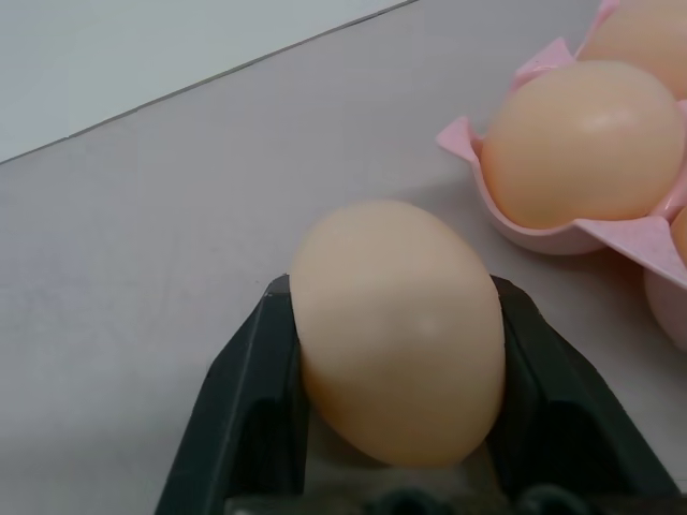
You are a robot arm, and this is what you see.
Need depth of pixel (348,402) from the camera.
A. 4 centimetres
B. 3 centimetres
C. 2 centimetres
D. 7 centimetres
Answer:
D. 7 centimetres
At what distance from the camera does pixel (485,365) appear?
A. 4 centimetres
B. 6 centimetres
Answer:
B. 6 centimetres
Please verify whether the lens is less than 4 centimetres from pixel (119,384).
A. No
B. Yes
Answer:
A. No
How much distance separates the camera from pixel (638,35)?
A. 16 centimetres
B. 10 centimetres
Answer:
B. 10 centimetres
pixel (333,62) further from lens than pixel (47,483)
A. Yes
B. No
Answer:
A. Yes
